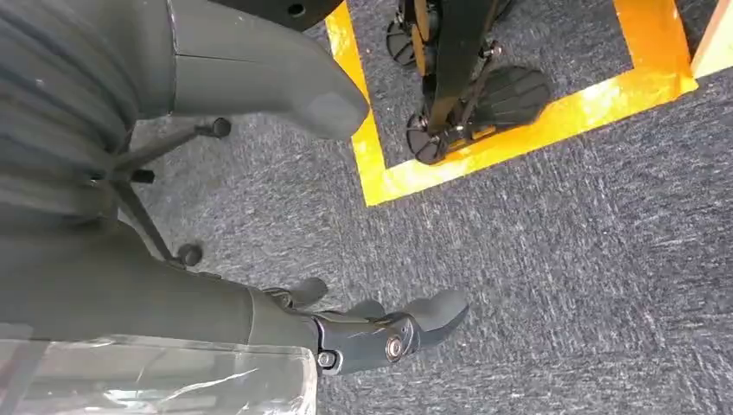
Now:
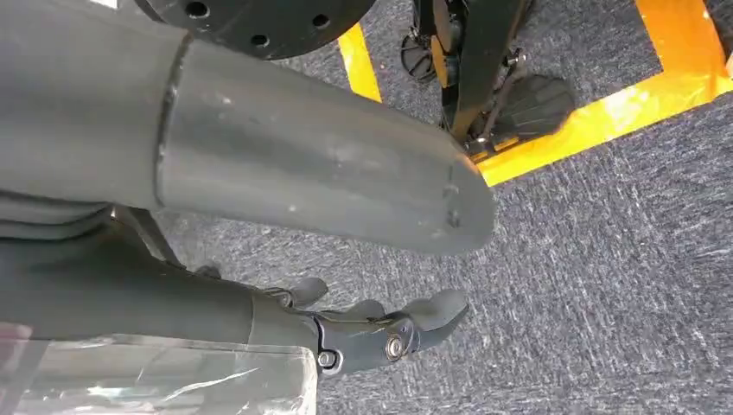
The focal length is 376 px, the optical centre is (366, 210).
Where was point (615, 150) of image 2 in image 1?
[585, 142]
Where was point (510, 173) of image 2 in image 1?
[486, 161]
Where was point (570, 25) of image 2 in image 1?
[551, 18]
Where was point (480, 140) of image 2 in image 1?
[458, 128]
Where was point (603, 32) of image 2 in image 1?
[581, 27]
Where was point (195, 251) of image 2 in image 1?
[179, 228]
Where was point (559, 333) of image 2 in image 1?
[525, 315]
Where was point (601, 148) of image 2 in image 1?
[572, 140]
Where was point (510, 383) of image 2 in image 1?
[477, 361]
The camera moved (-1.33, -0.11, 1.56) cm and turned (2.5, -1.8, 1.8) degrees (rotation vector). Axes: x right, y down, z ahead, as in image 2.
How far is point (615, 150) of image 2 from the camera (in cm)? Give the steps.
In image 1: (585, 142)
Lens distortion: small
Corrected for the turn = (585, 142) rotated by (-2.5, 1.8, -1.8) degrees = (597, 151)
Shift in x = 597 − 615 = -18 px
Pixels from centre = 597 − 366 = 231 px
Depth = (focal length × move right − pixels from centre × move ahead) / shift = (376 × (-1.33) − 231 × 1.56) / (-18) = (-500.08 − 360.36) / (-18) = -860.44 / (-18) = 47.8 cm
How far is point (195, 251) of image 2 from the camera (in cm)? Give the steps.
In image 1: (179, 228)
Lens distortion: small
Corrected for the turn = (179, 228) rotated by (-2.5, 1.8, -1.8) degrees = (194, 250)
Shift in x = 194 − 195 = -1 px, too small to triangulate
Estimated depth ≈ 100.6 cm
